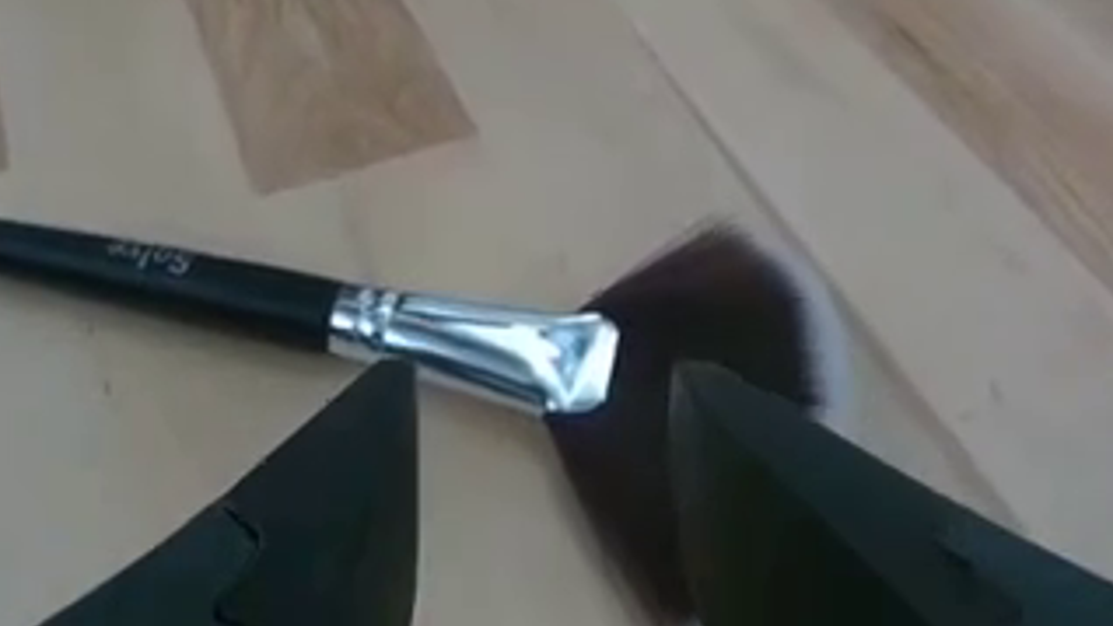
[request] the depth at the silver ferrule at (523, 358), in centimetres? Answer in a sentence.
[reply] Its depth is about 17.7 centimetres.
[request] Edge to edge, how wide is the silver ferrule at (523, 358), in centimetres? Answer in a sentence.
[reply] I'd put it at 1.4 centimetres.
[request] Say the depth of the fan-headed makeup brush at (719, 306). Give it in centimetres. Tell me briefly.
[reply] About 19.4 centimetres from the camera.
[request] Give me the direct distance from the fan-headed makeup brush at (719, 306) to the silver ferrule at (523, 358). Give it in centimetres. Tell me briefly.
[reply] approx 3.9 centimetres
